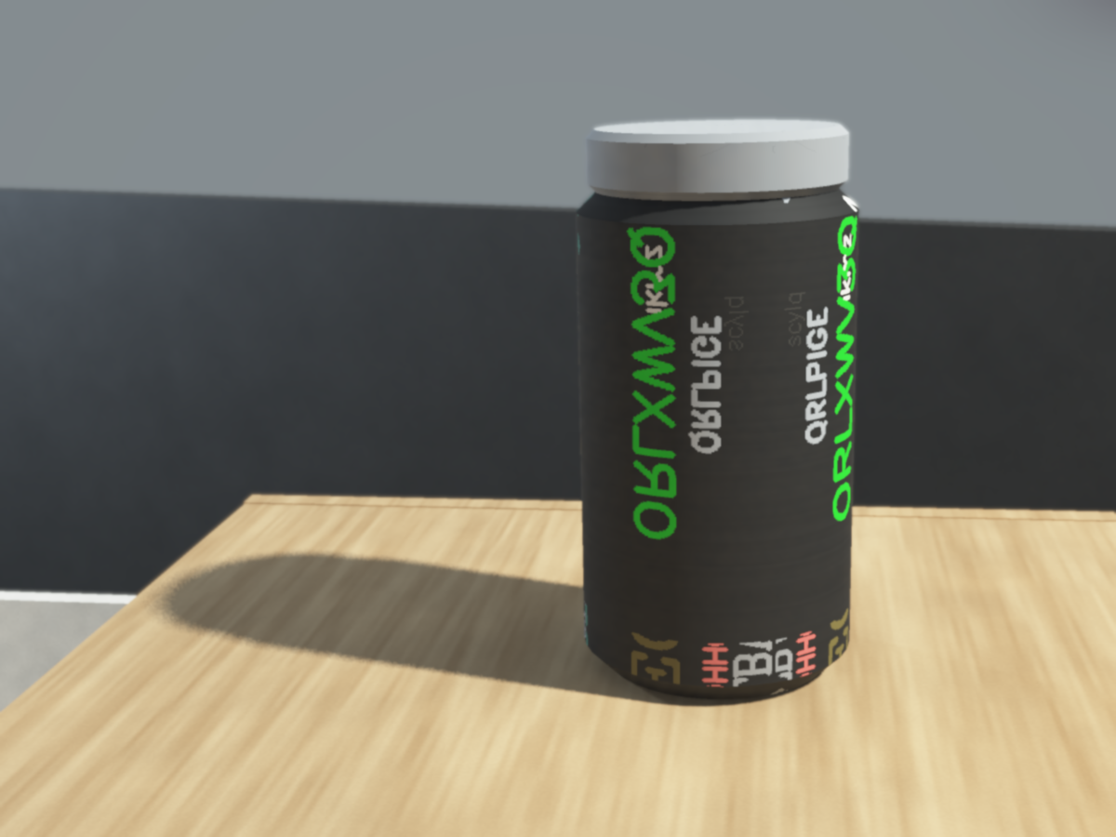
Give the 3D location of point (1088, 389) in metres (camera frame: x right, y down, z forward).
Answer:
(0.272, -0.015, 0.797)

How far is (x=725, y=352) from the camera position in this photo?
1.168 feet

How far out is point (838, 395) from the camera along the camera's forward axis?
1.220 feet

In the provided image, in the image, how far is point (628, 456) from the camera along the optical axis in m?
0.371

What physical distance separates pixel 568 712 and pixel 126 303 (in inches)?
32.22

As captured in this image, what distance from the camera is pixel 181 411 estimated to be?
1.114 m

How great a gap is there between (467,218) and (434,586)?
52.2 centimetres

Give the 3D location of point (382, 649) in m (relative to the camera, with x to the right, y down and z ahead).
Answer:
(-0.047, 0.062, 0.419)

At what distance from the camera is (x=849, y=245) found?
36.7cm

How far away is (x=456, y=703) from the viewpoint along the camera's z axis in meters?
0.384

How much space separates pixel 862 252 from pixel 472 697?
51.4 centimetres

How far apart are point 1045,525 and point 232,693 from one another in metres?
0.272

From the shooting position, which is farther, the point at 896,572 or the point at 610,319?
the point at 896,572

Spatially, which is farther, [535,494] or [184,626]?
[535,494]

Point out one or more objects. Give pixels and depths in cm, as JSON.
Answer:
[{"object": "jar", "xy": [717, 402], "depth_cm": 35.9}]

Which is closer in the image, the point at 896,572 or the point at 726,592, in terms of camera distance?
the point at 726,592

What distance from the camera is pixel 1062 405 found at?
0.805 metres

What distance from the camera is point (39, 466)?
1201 mm
